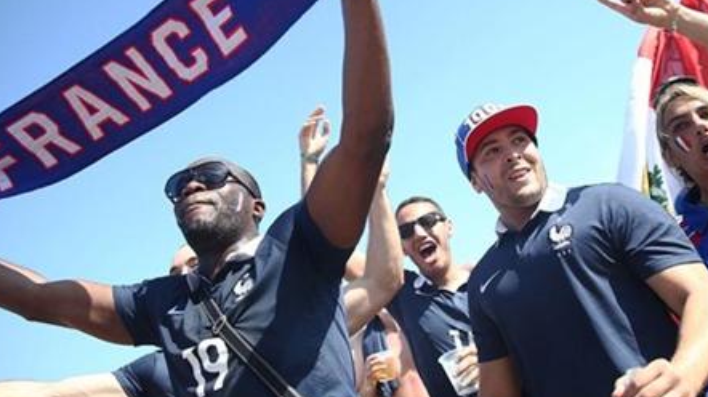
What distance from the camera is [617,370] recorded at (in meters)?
2.51

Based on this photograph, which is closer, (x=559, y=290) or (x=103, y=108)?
(x=559, y=290)

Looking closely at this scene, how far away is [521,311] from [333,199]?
857mm

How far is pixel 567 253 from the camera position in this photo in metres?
2.66

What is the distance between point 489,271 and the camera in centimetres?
298

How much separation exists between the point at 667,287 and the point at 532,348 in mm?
549

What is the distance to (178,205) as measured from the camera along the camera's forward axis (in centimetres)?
315

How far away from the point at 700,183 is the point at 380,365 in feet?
10.0

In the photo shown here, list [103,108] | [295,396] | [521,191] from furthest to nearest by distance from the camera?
1. [103,108]
2. [521,191]
3. [295,396]

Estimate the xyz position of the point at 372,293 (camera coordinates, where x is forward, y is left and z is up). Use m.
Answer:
(3.96, -0.10, -0.52)

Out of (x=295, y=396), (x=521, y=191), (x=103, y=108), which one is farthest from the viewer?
(x=103, y=108)

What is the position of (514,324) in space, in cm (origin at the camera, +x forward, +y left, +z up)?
(277, -62, -49)

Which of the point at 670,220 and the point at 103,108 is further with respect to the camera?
the point at 103,108

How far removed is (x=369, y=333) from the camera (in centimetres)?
625

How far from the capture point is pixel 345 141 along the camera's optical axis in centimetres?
251

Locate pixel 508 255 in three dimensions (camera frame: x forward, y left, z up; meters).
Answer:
(2.91, -0.63, -0.23)

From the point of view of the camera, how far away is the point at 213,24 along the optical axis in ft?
10.4

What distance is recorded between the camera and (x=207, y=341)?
2.66 m

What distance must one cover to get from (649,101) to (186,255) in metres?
3.65

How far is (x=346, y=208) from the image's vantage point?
2553 mm

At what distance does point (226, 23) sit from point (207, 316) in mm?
1279

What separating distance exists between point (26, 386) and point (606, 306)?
2.87 metres

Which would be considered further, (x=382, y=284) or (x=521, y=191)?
(x=382, y=284)
